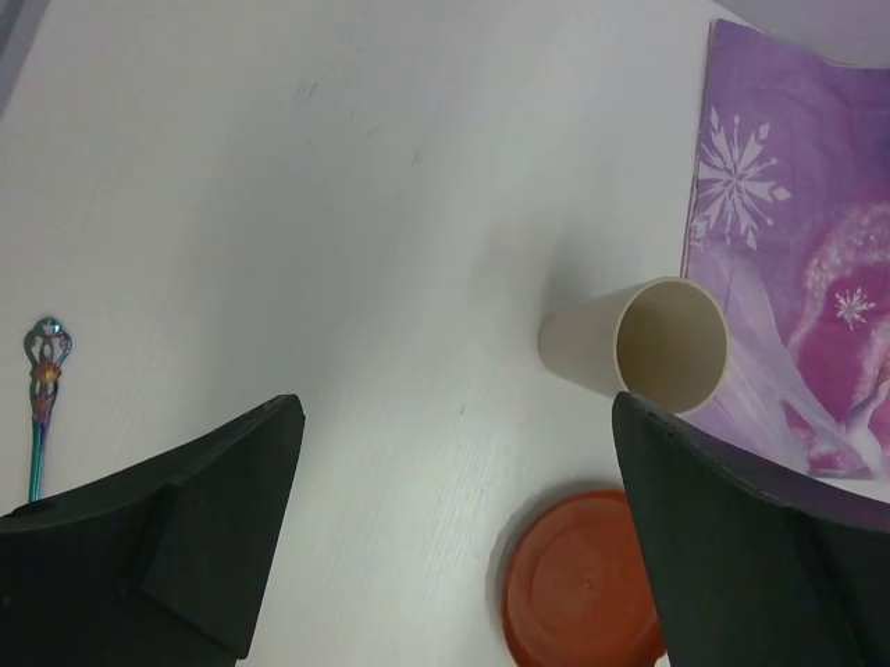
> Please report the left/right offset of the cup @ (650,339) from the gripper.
0.145 m to the right
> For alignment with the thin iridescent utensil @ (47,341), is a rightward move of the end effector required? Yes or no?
no
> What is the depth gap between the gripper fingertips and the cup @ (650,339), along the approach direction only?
approximately 0.177 m
